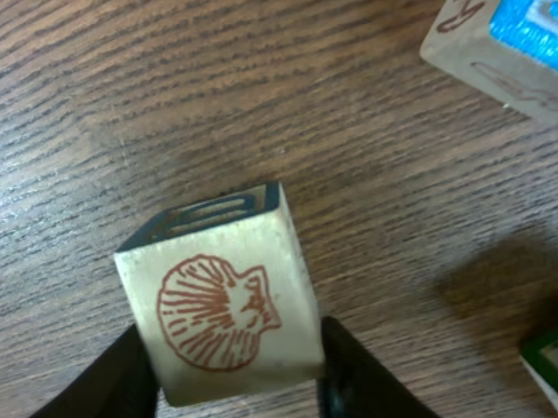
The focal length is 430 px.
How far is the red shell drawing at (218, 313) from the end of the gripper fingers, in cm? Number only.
2.3
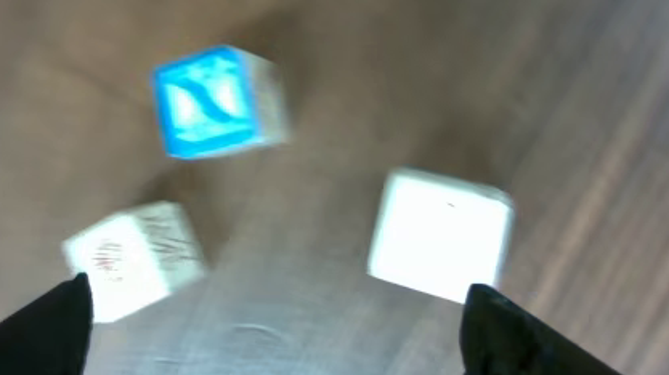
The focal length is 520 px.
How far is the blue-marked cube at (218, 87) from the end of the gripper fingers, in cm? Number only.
8.4
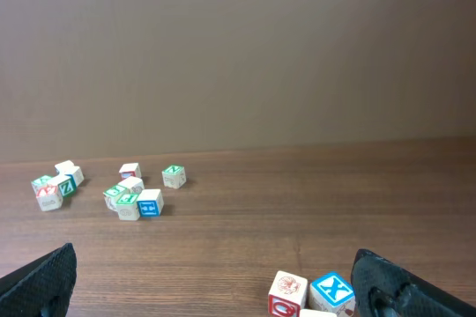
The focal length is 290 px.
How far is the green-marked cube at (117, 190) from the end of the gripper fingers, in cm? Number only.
39.3
